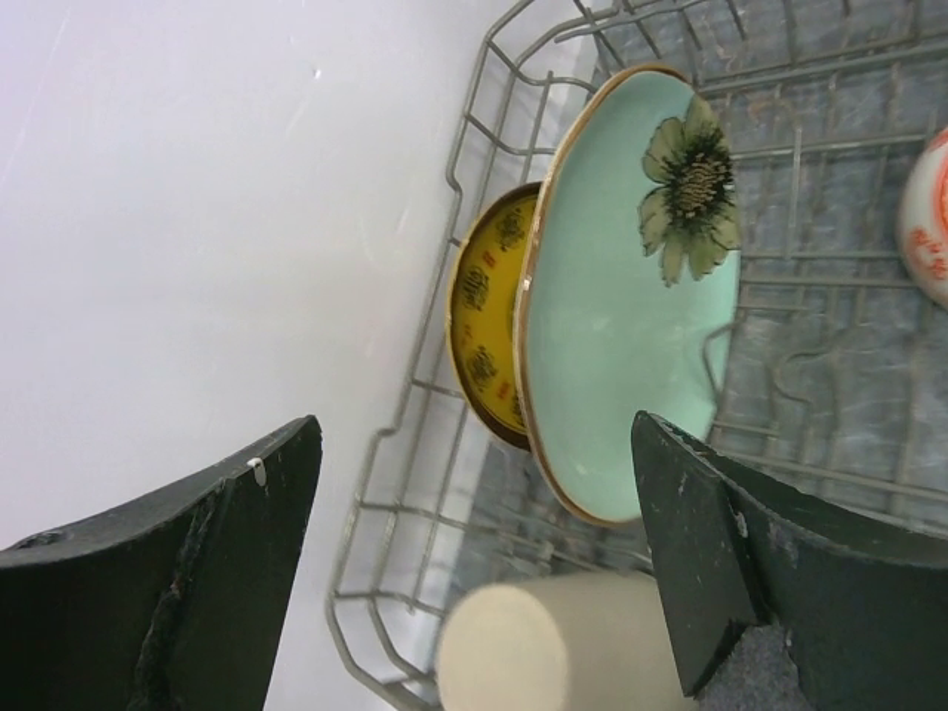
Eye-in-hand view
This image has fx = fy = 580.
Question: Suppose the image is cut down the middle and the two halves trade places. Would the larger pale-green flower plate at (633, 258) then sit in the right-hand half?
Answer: no

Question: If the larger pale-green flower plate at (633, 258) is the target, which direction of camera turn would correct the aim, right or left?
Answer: right

